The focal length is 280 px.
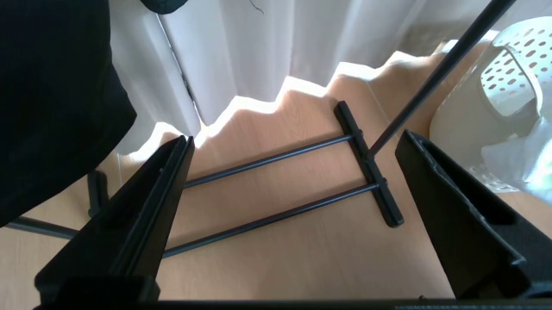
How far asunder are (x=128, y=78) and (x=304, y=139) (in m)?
0.504

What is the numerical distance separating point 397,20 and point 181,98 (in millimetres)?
618

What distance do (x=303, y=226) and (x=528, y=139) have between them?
51.2 cm

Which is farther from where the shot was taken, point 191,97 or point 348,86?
point 348,86

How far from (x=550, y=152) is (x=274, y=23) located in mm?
567

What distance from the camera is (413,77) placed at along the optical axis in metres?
0.986

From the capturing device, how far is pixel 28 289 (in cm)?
69.4

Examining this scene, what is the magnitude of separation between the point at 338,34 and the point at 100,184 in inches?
30.70

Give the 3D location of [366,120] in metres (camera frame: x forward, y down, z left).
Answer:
(0.906, -0.109, -0.301)

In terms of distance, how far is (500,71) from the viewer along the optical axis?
0.794 m

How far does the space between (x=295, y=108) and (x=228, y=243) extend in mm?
467

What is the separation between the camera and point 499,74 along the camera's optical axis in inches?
31.60

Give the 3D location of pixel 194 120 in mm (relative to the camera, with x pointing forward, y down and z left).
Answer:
(804, -96, 224)

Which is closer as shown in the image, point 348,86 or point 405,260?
point 405,260

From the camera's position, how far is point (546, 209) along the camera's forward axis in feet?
2.563

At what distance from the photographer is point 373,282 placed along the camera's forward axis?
2.337 feet

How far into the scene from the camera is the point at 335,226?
0.767 m

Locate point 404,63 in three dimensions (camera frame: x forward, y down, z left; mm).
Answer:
(1008, -329, -469)

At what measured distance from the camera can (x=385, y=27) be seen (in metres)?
0.800

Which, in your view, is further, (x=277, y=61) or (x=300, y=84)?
(x=300, y=84)

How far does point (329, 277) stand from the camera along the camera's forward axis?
71.6cm
